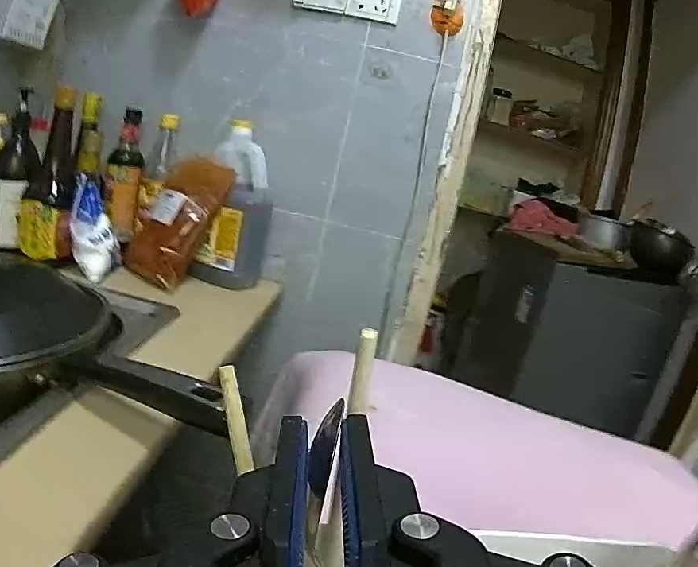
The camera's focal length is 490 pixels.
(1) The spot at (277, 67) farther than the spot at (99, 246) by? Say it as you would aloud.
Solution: ten centimetres
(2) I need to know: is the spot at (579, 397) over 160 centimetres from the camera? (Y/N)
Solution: N
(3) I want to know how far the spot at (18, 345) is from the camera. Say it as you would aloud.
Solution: thirty-four centimetres
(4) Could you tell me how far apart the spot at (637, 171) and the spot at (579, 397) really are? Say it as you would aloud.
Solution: one hundred centimetres
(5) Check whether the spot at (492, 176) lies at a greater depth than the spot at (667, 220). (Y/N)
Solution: Y
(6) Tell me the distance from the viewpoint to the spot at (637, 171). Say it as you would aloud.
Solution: one hundred sixty-five centimetres
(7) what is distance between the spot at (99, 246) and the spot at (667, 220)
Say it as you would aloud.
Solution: one hundred sixty-two centimetres
